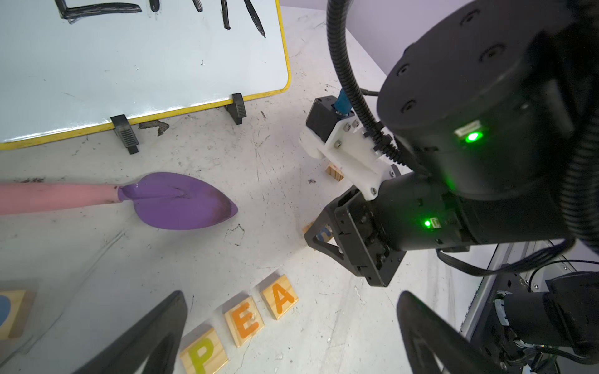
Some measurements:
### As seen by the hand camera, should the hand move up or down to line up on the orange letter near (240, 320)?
down

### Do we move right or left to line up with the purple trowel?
left

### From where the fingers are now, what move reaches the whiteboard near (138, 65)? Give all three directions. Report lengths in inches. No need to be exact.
left 7, then up 4, then forward 8

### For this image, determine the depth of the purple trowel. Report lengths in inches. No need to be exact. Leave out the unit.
8

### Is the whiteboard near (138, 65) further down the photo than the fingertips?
no

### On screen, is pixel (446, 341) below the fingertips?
yes

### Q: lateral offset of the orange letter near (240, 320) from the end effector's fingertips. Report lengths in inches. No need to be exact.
left 2

